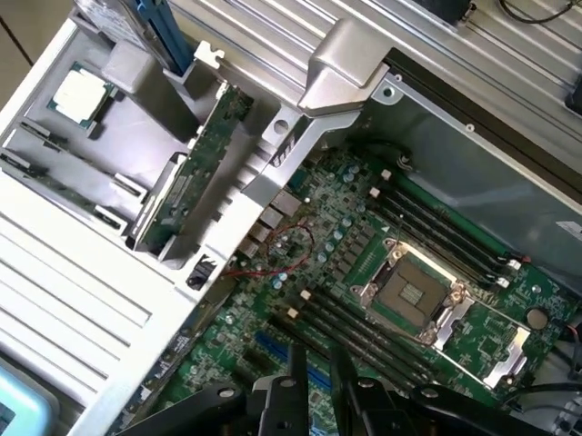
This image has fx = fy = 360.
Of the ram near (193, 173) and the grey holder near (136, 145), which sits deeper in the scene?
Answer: the grey holder
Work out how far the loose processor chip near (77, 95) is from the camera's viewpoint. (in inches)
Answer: 13.9 inches
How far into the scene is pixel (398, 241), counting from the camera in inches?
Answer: 13.7 inches
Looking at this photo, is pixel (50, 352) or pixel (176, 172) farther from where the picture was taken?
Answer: pixel (50, 352)
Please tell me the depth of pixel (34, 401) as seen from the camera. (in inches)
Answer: 12.7 inches
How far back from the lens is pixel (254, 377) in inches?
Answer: 13.5 inches
